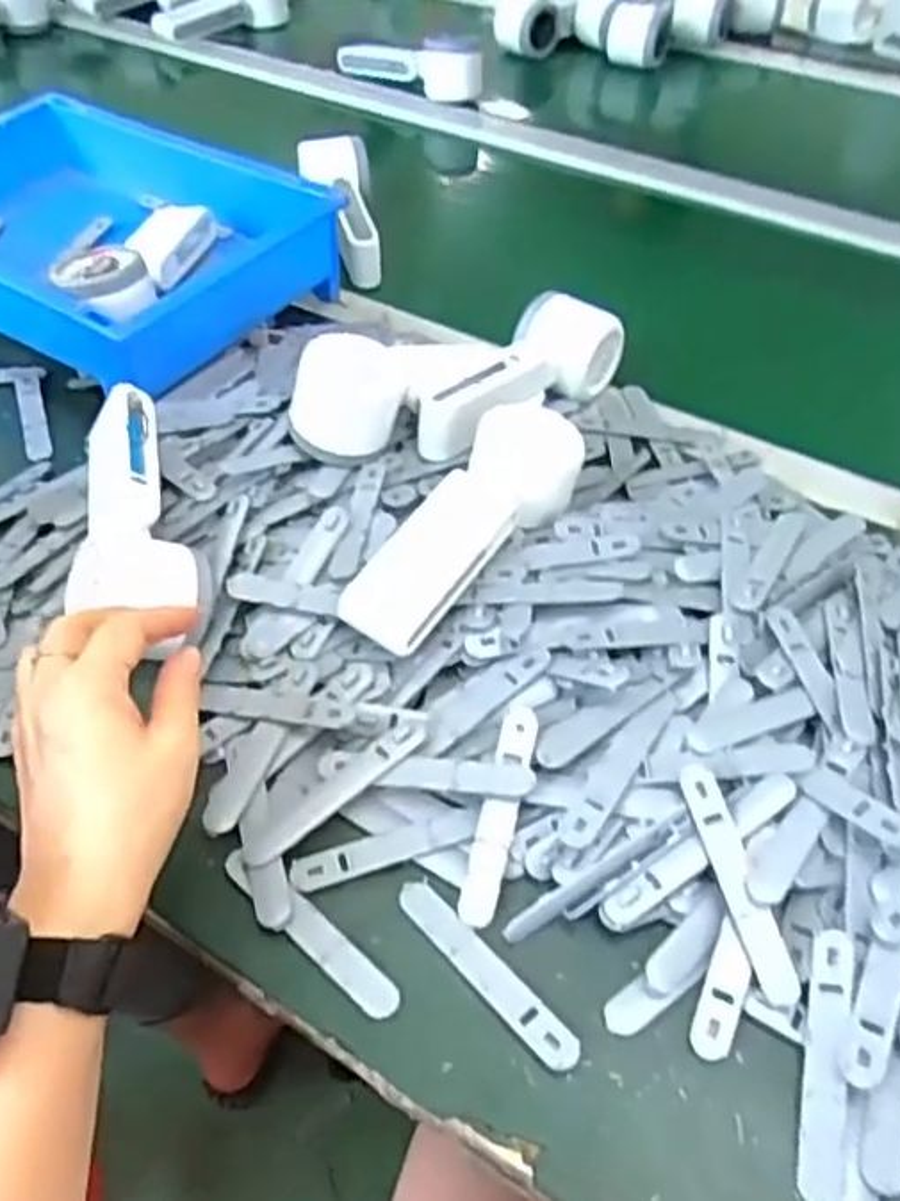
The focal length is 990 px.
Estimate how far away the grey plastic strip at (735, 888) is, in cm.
39.4
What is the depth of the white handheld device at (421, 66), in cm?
102.6
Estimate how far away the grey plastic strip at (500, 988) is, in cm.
39.1
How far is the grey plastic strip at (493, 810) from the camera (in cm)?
42.7
